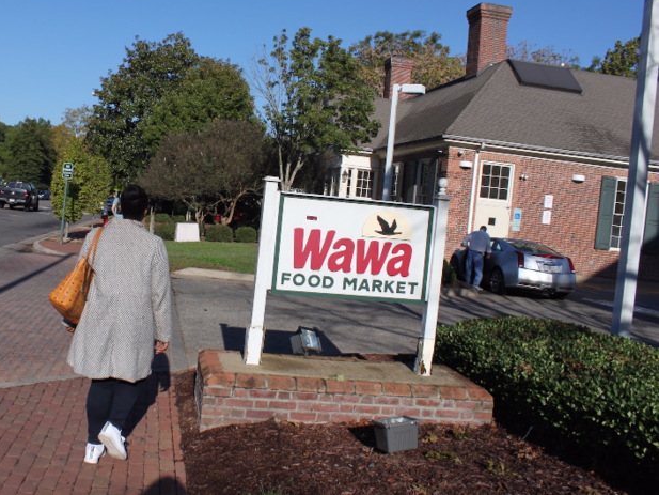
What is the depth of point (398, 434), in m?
3.79
